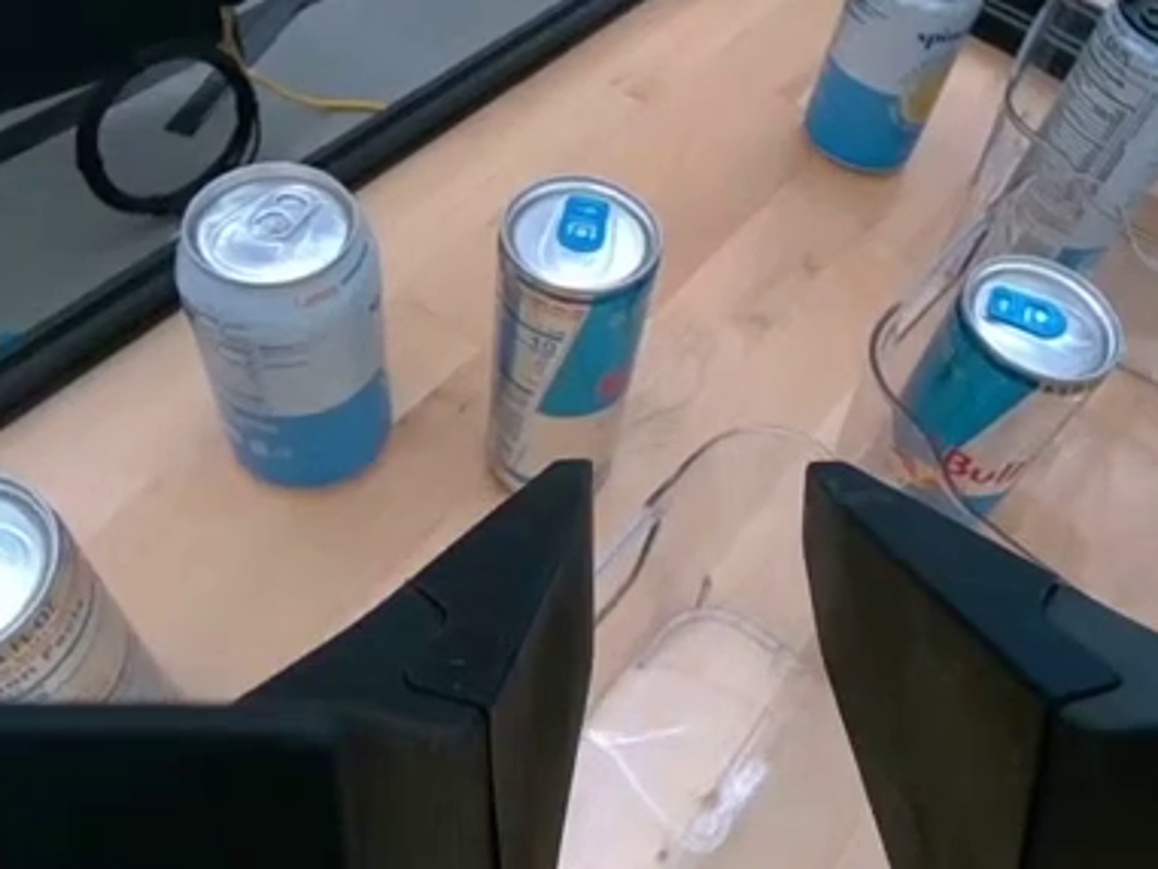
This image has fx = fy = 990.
1. Which way should the gripper drift, right or left, to bump into the soda can at [275, 241]?
Left.
2. If a plate must go to the left of both the blue aluminium can at [1025, 347] and the soda can at [275, 241] in the image, which one must it go beside, the blue aluminium can at [1025, 347] or the soda can at [275, 241]?
The soda can.
